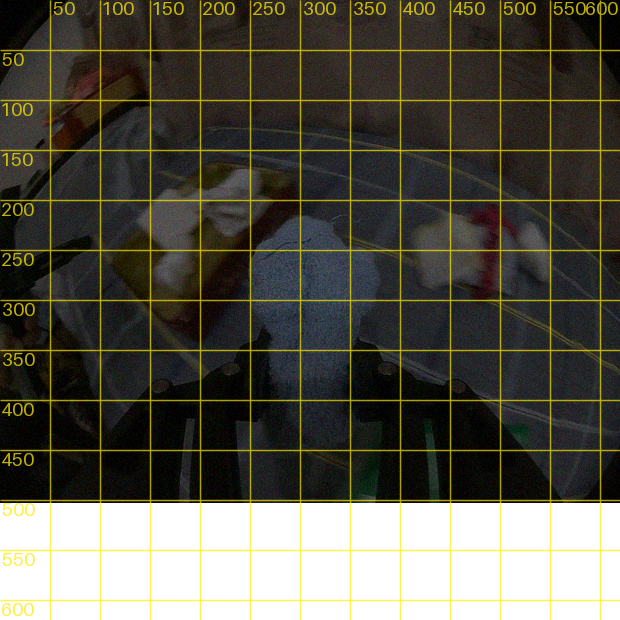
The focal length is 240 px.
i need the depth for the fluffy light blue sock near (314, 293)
0.095 m
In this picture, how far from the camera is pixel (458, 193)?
0.311 m
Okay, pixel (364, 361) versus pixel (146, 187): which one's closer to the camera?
Pixel (364, 361)
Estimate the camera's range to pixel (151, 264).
0.294 m
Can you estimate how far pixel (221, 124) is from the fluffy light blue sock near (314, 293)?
0.688 m
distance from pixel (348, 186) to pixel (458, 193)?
0.180 m
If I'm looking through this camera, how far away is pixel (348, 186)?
0.340 m
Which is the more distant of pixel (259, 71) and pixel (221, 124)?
Pixel (221, 124)
